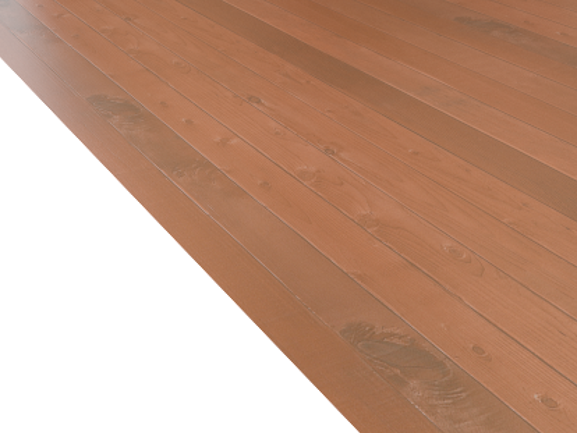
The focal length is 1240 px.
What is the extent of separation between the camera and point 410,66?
5.70 m

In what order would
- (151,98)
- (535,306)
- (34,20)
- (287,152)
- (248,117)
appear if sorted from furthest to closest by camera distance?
(34,20) → (151,98) → (248,117) → (287,152) → (535,306)

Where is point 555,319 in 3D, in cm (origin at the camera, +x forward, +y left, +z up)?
(338, -74, -29)

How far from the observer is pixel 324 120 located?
5128mm

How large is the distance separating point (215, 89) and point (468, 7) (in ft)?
5.48

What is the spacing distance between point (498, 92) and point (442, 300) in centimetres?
187

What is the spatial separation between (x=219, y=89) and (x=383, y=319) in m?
2.40

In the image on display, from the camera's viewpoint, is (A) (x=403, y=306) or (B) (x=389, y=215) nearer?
(A) (x=403, y=306)

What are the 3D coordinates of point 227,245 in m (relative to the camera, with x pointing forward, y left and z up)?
(4.09, 0.19, -0.09)

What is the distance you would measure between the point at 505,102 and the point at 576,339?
199cm

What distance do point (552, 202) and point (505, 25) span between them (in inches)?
89.6

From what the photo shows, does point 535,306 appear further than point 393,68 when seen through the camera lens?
No

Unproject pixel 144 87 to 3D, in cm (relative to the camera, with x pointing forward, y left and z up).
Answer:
(583, 66, 60)

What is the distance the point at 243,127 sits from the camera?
5.16 m

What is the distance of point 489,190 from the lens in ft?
14.0

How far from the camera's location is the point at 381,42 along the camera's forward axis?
6117mm

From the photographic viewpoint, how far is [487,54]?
5735mm

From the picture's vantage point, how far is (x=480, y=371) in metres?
3.19

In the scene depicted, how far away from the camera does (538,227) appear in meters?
3.93

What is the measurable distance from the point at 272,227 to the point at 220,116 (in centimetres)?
125

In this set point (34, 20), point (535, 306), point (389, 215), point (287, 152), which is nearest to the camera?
point (535, 306)

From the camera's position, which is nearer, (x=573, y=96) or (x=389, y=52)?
(x=573, y=96)

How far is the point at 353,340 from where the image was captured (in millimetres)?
3420
